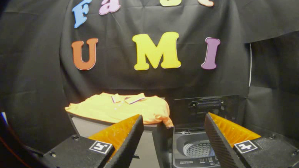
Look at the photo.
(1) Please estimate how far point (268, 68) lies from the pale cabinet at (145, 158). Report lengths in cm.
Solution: 96.8cm
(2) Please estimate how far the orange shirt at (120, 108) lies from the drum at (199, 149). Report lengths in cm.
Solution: 47.3cm
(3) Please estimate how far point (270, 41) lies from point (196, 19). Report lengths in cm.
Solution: 60.3cm
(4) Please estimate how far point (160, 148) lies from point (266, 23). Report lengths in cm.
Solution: 99.7cm
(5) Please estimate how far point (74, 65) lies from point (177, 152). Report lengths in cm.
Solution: 111.9cm
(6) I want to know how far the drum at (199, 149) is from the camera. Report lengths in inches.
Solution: 21.1in
